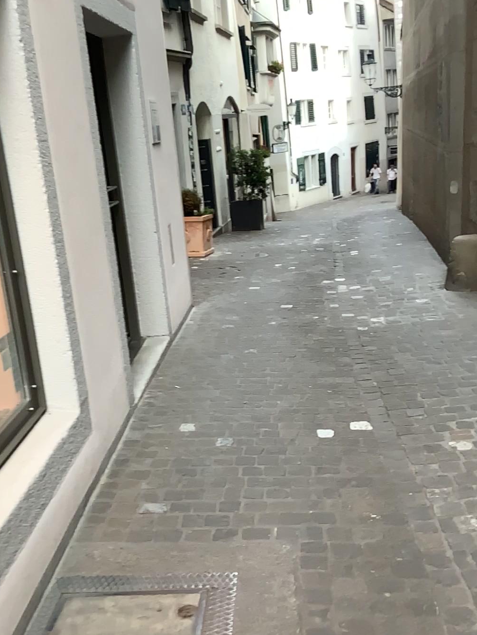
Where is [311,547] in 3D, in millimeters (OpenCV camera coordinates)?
(261, 820, 2689)

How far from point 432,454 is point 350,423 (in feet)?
1.74

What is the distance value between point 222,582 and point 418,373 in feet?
7.65

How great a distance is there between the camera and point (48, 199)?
296 cm

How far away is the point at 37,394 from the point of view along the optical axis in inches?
122

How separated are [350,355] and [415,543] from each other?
2.28 m

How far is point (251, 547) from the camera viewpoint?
270 centimetres

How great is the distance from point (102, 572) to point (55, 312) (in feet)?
3.42

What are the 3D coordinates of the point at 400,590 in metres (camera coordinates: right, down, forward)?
(0.52, 0.87, 2.43)

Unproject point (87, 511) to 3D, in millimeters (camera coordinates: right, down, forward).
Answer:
(-616, 796, 3044)

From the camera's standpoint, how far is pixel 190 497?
3.11m

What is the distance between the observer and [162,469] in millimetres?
3413

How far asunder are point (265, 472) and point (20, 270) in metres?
1.36

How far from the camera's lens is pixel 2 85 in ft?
9.17

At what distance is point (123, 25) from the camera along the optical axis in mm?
4565

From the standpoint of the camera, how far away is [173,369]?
193 inches

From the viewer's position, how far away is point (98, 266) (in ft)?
11.8
